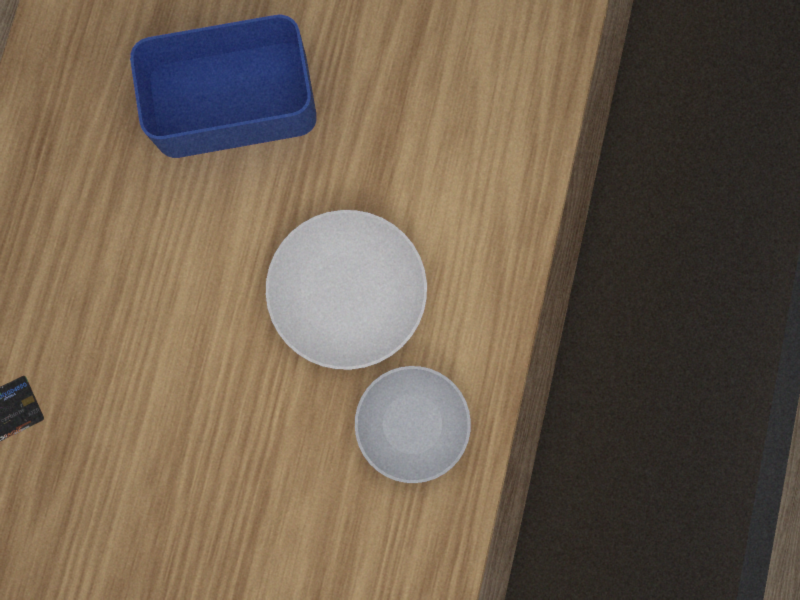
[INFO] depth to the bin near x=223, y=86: 100.6 cm
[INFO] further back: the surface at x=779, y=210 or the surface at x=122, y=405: The surface at x=122, y=405
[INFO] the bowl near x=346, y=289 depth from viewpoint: 97.3 cm
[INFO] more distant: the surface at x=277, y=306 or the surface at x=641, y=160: The surface at x=641, y=160
